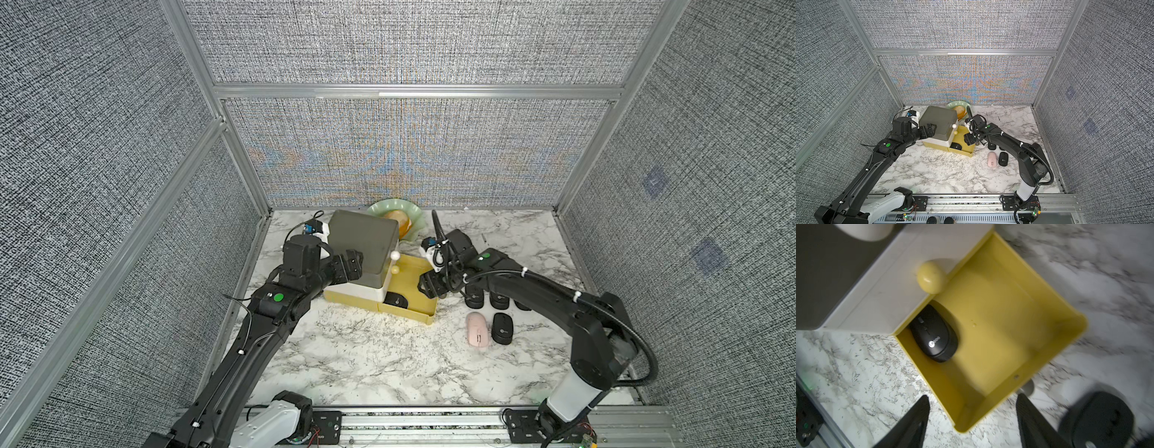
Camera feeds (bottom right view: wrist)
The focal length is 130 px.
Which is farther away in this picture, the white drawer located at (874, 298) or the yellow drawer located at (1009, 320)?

The yellow drawer sits farther back.

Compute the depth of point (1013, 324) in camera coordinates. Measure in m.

Roughly 0.208 m from the viewpoint.

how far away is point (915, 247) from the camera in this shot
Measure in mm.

Approximately 98 mm.

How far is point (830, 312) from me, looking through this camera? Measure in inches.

It's roughly 3.6 in from the lens.

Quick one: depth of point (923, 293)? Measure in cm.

Looks like 13.9 cm.

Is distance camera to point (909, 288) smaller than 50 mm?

No

